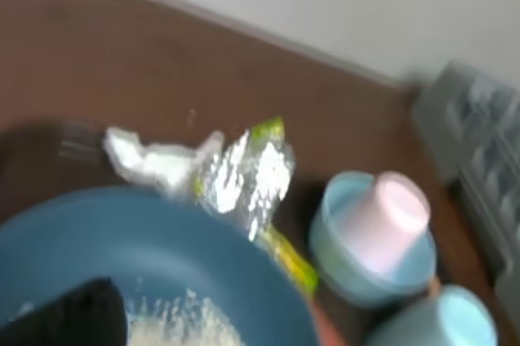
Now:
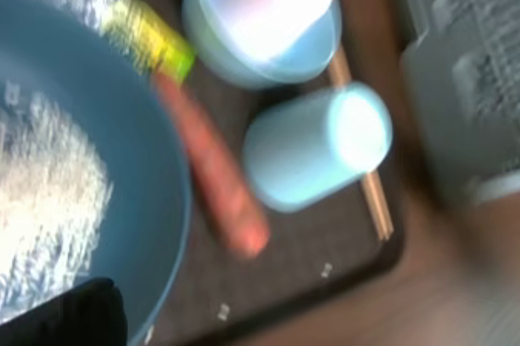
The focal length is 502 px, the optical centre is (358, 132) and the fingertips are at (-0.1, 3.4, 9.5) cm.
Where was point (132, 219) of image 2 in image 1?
out of view
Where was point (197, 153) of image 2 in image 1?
out of view
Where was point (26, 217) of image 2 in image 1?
out of view
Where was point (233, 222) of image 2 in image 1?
out of view
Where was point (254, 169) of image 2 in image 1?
out of view
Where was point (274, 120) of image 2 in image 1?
[389, 330]
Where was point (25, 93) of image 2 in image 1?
[199, 298]
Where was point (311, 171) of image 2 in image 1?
out of view
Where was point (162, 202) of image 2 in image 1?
out of view
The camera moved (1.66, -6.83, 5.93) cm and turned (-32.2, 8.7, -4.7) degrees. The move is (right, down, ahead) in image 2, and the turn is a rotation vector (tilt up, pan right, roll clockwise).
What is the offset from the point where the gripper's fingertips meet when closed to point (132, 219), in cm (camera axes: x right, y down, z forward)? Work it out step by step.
In image 1: out of view, so can't triangulate
Estimated depth: about 26.8 cm
Right of the camera = (x - centre x) * depth / focal length = (132 - 358) * 26.8 / 502 = -12.1 cm
Down from the camera = (y - centre y) * depth / focal length = (219 - 132) * 26.8 / 502 = 4.6 cm
Offset = (right, down, depth) - fingertips = (-12.1, 4.6, 26.8) - (-0.1, 3.4, 9.5) = (-12.0, 1.2, 17.3) cm
Would the fingertips close on that exact spot? no
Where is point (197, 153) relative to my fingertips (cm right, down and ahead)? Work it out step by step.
In image 1: out of view, so can't triangulate
Estimated depth: about 30.7 cm
Right of the camera = (x - centre x) * depth / focal length = (197 - 358) * 30.7 / 502 = -9.8 cm
Down from the camera = (y - centre y) * depth / focal length = (153 - 132) * 30.7 / 502 = 1.3 cm
Offset = (right, down, depth) - fingertips = (-9.8, 1.3, 30.7) - (-0.1, 3.4, 9.5) = (-9.7, -2.1, 21.2) cm
Would the fingertips close on that exact spot? no
